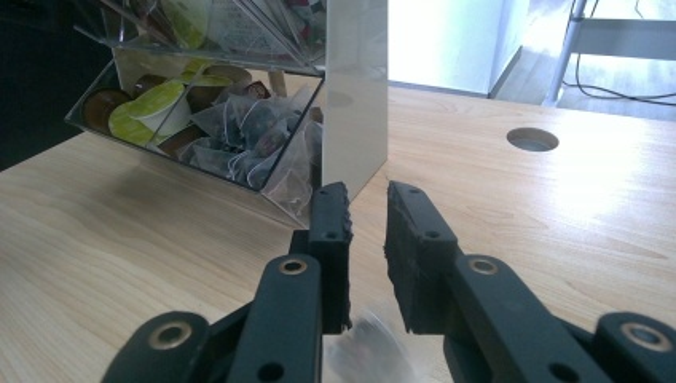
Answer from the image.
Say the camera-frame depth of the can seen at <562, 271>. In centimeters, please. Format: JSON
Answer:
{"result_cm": null}
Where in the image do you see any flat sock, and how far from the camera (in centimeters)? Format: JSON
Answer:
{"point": null, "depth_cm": null}
